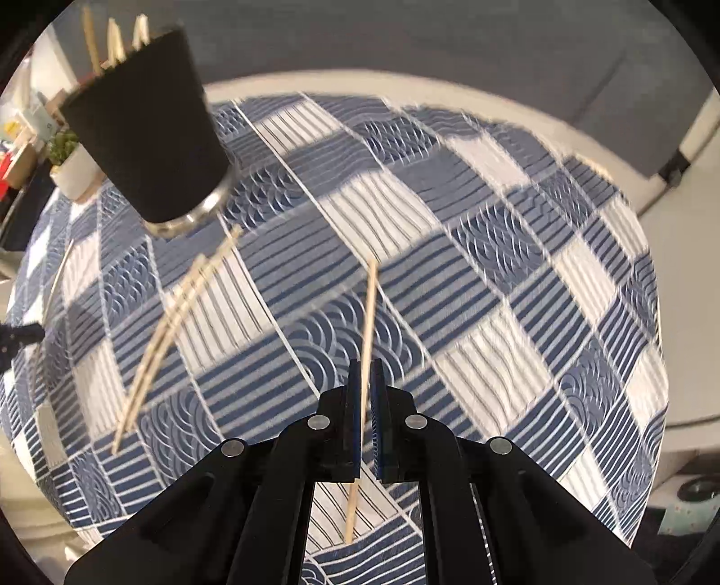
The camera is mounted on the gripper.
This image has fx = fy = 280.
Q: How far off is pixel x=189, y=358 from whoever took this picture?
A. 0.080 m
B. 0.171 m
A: B.
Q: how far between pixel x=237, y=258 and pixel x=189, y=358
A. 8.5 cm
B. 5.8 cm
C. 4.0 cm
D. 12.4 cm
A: A.
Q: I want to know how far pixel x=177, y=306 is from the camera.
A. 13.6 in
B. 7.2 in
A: B.
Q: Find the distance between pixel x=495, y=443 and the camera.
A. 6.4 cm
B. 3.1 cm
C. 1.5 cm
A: A.
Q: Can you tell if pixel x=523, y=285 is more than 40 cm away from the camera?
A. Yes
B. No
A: B.
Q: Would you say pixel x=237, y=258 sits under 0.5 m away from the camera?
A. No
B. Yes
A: B.
